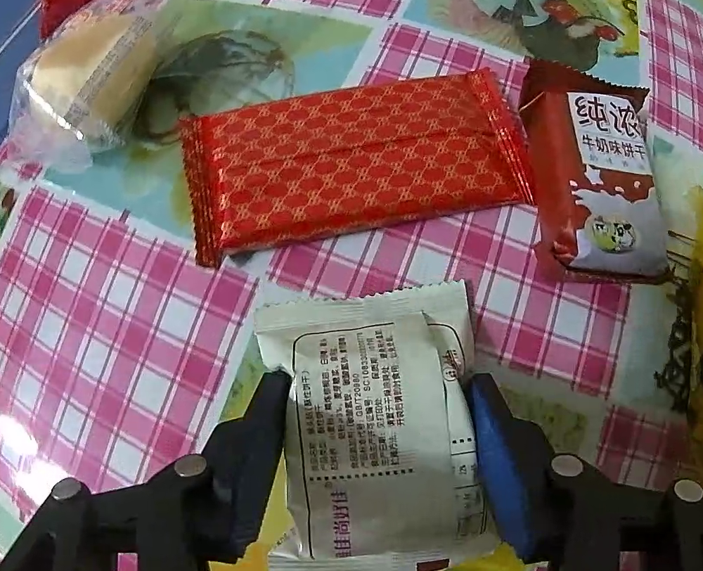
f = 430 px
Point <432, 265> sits 14 cm from the camera.
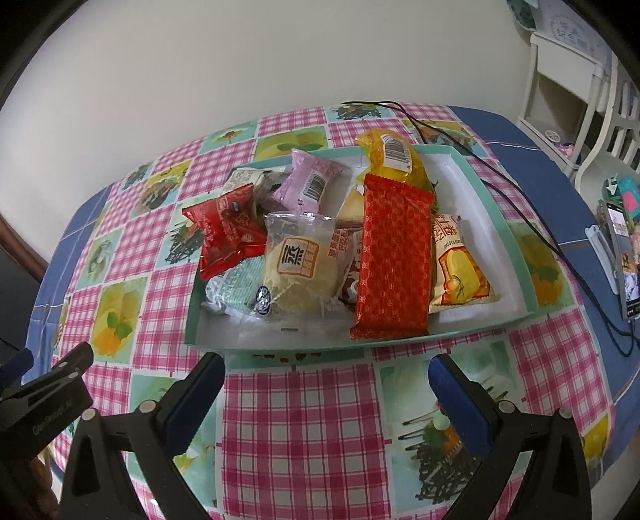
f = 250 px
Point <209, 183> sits 32 cm from the camera.
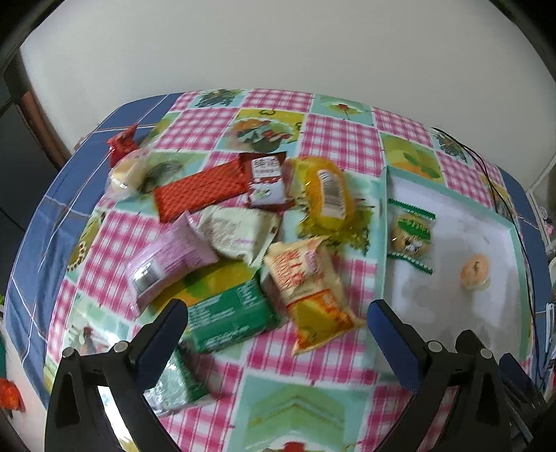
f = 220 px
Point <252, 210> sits 21 cm from the camera.
